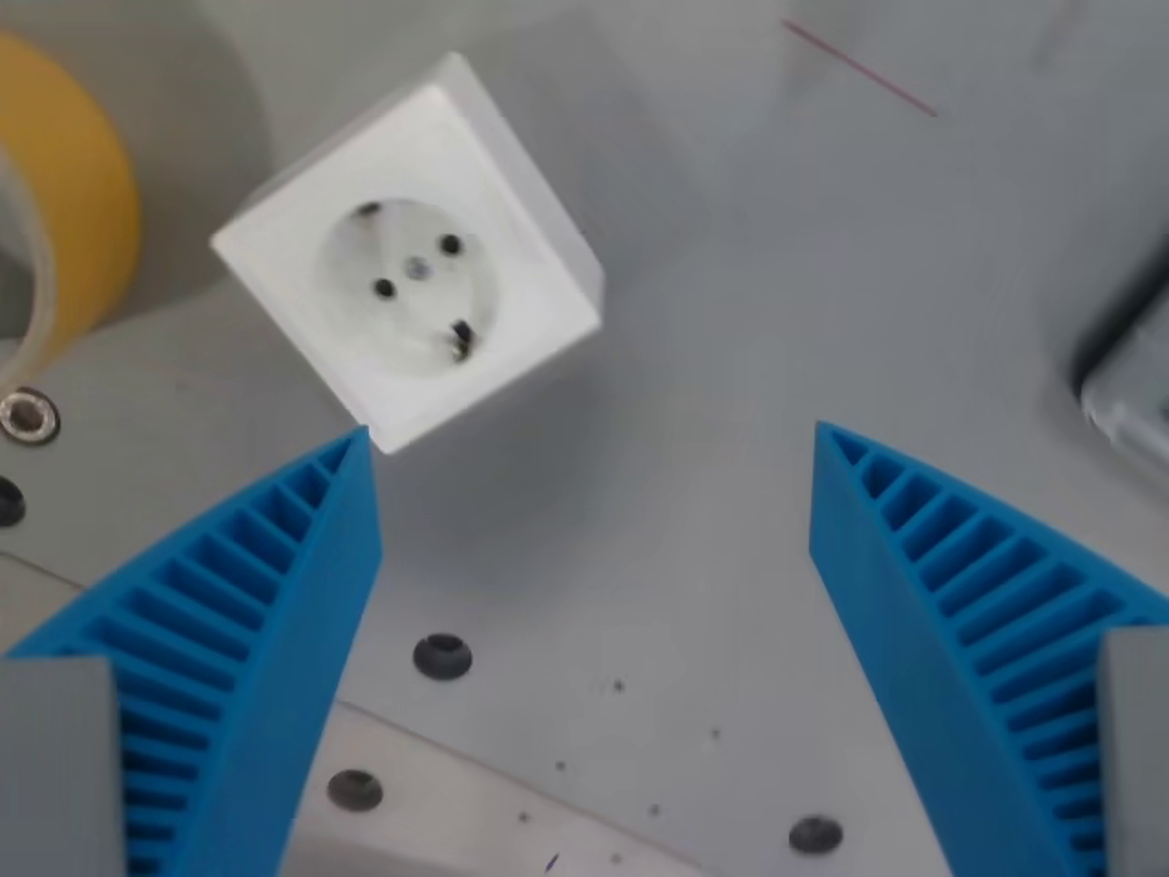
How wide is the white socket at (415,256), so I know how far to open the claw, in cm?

6.9

